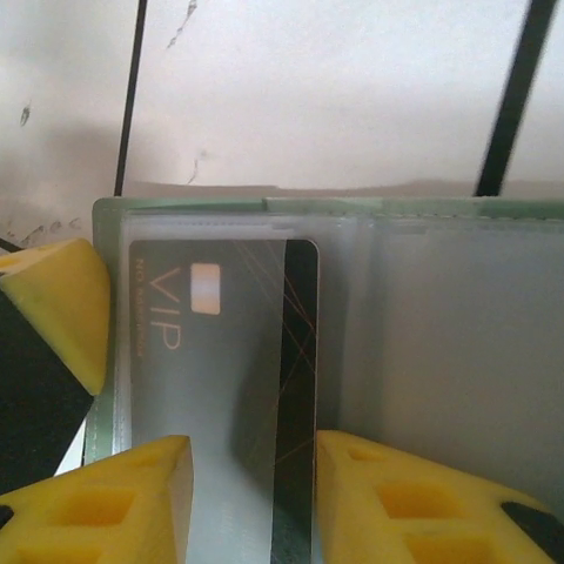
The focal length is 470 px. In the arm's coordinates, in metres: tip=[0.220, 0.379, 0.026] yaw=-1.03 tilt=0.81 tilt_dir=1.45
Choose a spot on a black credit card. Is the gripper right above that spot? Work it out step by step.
Black credit card: pixel (219, 353)
Spot straight below the gripper: (281, 444)
Error right in the image ~ -0.016 m
Error up in the image ~ 0.019 m
Image right, in the arm's axes = (cos(yaw), sin(yaw)) = (cos(-1.03), sin(-1.03)) = (0.515, -0.857)
Image up, in the arm's axes = (-sin(yaw), cos(yaw)) = (0.857, 0.515)
Move = error right * image right + error up * image up = -0.016 * (0.515, -0.857) + 0.019 * (0.857, 0.515) = (0.008, 0.023) m
Target = tip + move = (0.220, 0.379) + (0.008, 0.023) = (0.228, 0.402) m
Length of the move = sqrt(0.008**2 + 0.023**2) = 0.024 m
Lined up (within 0.02 m)? 0.024 >= 0.02, so no
